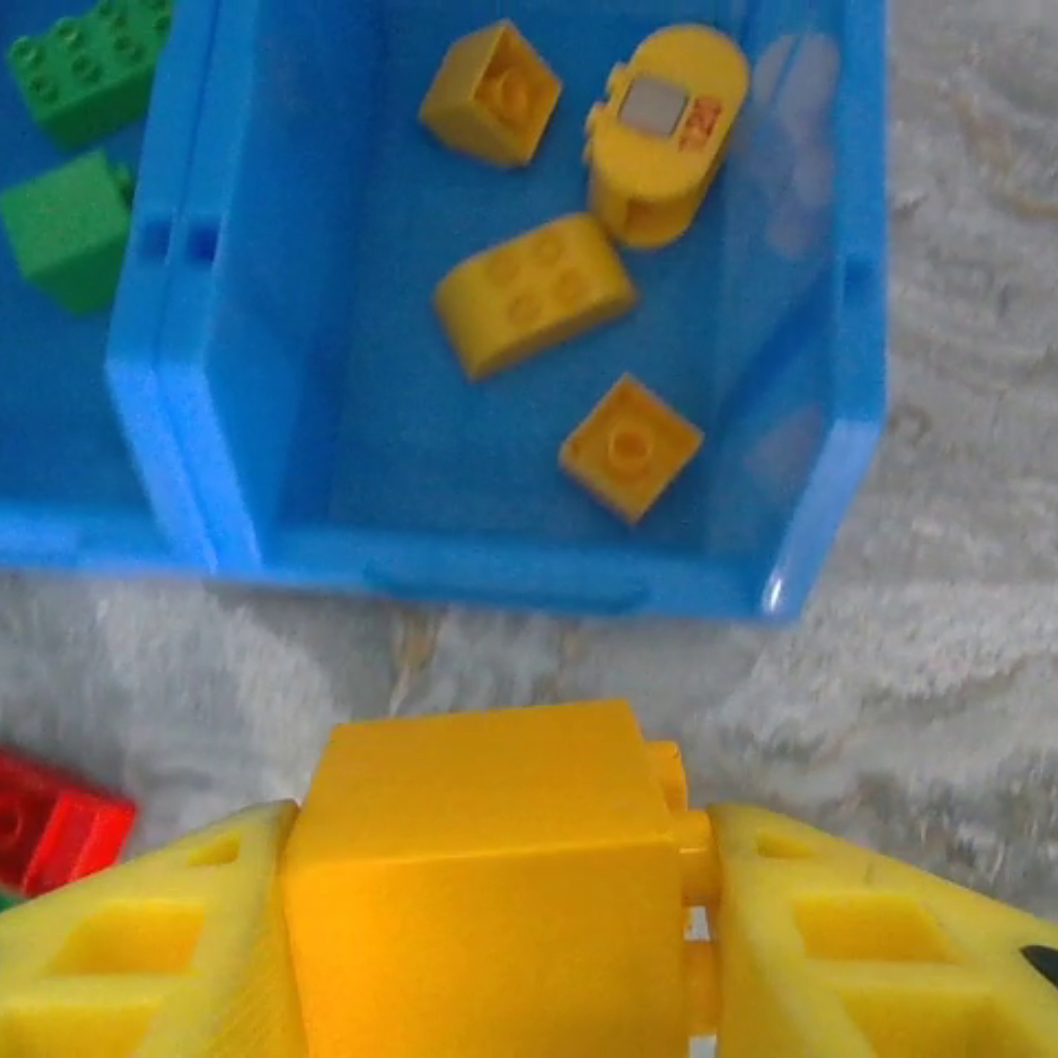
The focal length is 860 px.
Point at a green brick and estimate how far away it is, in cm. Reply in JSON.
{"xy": [82, 76], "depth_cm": 29.5}
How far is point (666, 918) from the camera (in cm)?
7.6
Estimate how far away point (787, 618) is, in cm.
22.0
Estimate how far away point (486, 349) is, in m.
0.277
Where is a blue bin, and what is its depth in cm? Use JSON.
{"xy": [342, 452], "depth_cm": 29.0}
